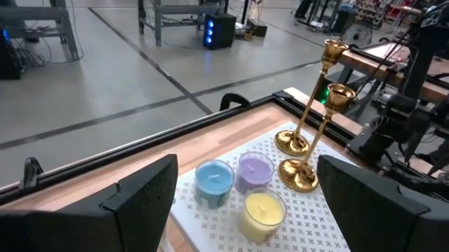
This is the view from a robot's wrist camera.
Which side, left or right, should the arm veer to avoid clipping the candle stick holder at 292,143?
left
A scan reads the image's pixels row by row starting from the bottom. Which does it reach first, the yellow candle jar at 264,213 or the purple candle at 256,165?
the yellow candle jar
